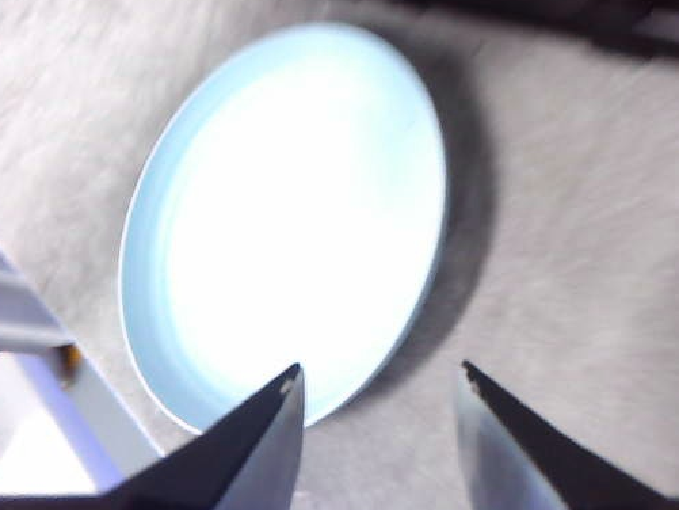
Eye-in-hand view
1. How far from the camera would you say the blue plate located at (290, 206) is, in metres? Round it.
0.32 m
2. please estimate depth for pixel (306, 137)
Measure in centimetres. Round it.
32 cm
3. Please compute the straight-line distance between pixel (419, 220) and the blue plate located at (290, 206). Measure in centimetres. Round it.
8 cm
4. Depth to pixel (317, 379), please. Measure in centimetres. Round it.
27 cm
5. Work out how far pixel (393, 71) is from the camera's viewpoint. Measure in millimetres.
281 mm
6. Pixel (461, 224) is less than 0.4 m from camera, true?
yes
